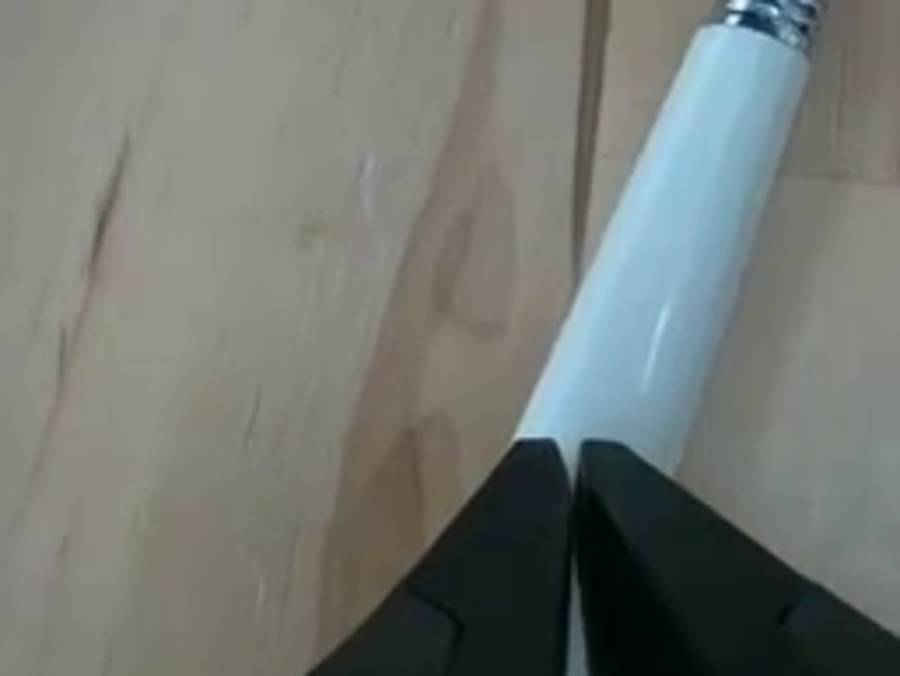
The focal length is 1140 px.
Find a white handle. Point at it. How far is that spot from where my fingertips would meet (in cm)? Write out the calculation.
Where the fingertips would meet: pixel (574, 489), depth ≈ 11.0 cm
White handle: pixel (642, 334), depth ≈ 11.3 cm
Forward = object depth − fingertip depth = 11.3 − 11.0 = 0.3 cm
Right of the fingertips ≈ 0.7 cm
Down from the fingertips ≈ -1.5 cm
Total distance = √(forward² + right² + down²) = √(0.3² + 0.7² + (-1.5)²) = 1.7 cm
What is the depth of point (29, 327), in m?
0.130
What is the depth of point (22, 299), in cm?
13.1
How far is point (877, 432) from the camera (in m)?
0.117
